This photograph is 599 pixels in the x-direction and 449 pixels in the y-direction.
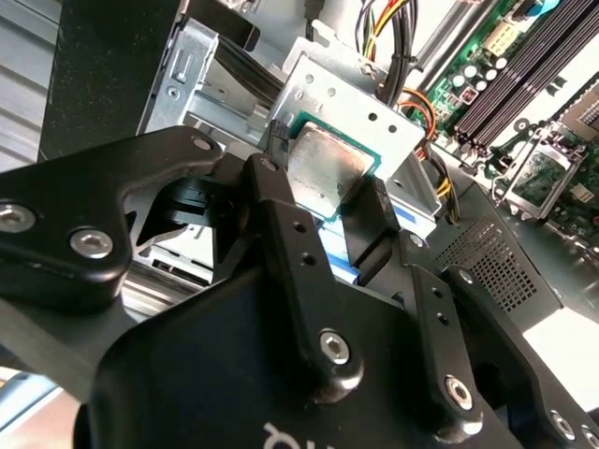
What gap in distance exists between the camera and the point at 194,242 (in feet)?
0.649

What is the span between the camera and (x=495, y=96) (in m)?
0.281

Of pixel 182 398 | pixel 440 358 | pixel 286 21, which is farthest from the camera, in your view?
pixel 286 21

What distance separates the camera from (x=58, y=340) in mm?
62

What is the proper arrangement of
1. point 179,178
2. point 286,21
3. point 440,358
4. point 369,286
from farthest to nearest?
1. point 286,21
2. point 369,286
3. point 179,178
4. point 440,358

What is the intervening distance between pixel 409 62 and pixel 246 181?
17.9 cm

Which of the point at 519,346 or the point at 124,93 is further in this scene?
the point at 124,93

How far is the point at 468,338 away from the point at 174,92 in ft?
0.444

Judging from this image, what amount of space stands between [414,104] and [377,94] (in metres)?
0.046

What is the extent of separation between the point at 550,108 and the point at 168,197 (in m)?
0.312

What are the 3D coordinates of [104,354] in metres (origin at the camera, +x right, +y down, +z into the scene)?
(-0.032, 0.022, 0.061)

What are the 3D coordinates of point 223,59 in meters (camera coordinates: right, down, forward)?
(-0.031, -0.068, 0.154)

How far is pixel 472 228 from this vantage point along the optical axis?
31.9 cm

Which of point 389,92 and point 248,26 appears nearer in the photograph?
point 248,26

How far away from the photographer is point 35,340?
63 millimetres

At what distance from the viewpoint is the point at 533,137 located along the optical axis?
0.300m

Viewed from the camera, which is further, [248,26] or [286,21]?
[286,21]

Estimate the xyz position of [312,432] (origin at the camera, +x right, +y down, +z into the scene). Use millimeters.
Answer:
(2, 34, 59)

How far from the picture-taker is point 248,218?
4.00 inches

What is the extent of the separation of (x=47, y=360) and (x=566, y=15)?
0.335 metres

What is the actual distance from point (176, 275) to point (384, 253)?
0.126 meters

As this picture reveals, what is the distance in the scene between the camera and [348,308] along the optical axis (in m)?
0.087

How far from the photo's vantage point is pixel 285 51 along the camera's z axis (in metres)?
0.285
